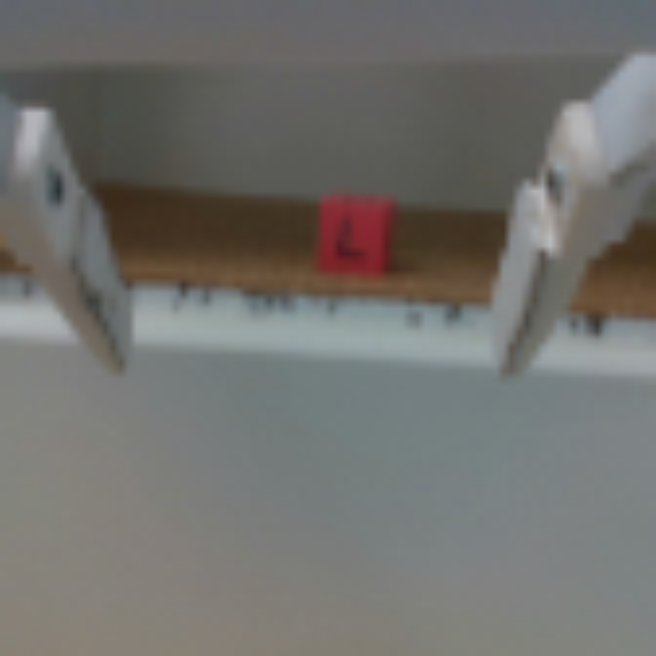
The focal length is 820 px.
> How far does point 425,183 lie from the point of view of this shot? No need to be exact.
67 cm
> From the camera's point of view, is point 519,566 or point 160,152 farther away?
Point 160,152
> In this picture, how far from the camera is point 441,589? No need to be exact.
35 cm
